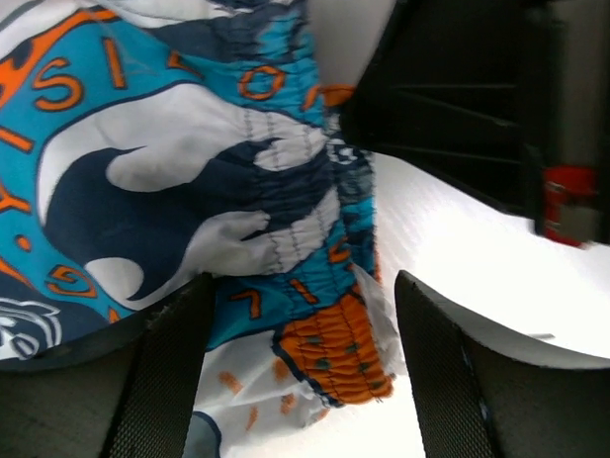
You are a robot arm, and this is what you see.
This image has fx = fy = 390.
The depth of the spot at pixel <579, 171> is 2.8 inches.
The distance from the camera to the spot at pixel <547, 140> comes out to 2.9 inches.
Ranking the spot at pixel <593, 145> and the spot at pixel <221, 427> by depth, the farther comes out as the spot at pixel <221, 427>.
